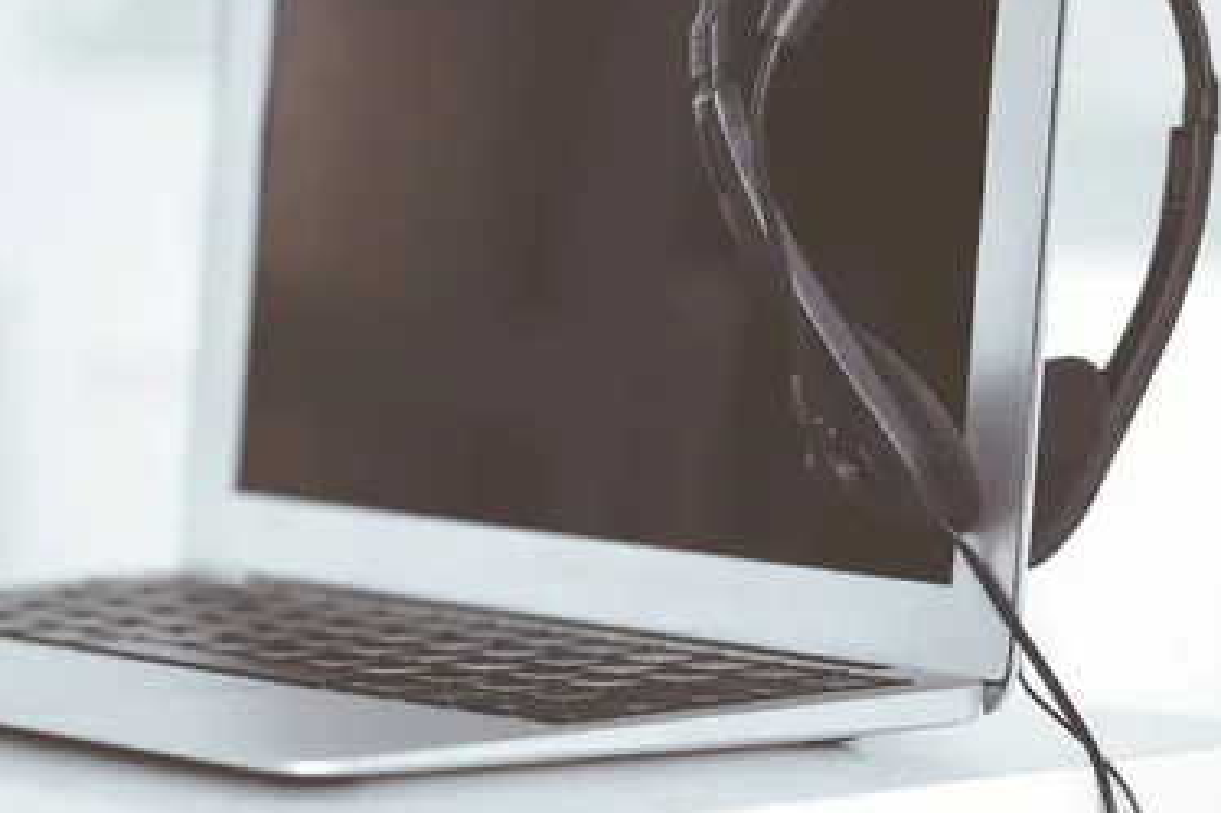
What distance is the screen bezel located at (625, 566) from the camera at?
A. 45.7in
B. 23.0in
A
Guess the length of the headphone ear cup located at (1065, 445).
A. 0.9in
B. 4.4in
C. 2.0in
C
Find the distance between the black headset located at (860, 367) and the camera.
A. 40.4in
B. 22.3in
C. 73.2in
A
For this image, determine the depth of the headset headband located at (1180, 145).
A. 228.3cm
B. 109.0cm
B
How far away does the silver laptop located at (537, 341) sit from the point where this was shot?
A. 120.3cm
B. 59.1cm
A
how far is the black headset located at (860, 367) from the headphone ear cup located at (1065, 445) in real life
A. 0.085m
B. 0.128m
A
